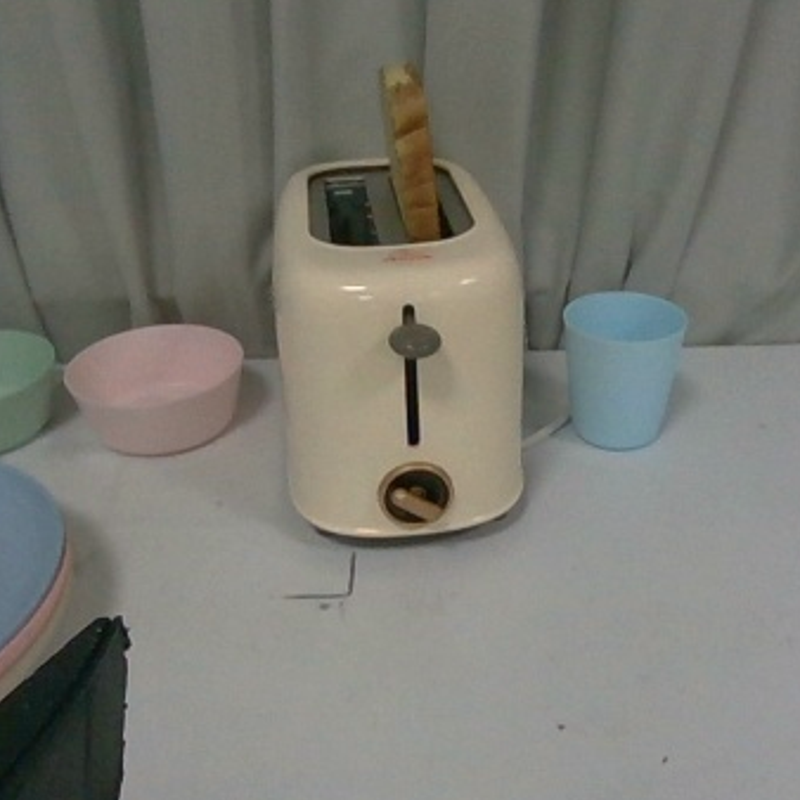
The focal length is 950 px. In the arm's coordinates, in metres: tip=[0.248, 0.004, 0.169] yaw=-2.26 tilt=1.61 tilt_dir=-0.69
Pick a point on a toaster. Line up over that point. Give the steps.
Toaster: pixel (401, 382)
Where the gripper would land: below the image
Error right in the image ≈ -0.012 m
Error up in the image ≈ 0.342 m
Image right, in the arm's axes = (cos(yaw), sin(yaw)) = (cos(-2.26), sin(-2.26)) = (-0.636, -0.772)
Image up, in the arm's axes = (-sin(yaw), cos(yaw)) = (0.772, -0.636)
Move = error right × image right + error up × image up = -0.012 × (-0.636, -0.772) + 0.342 × (0.772, -0.636) = (0.272, -0.208) m
Goal = tip + move = (0.248, 0.004) + (0.272, -0.208) = (0.520, -0.204) m
Length of the move = √(0.272² + (-0.208)²) = 0.342 m
Lined up already (within 0.02 m)? 0.342 ≥ 0.02, so no
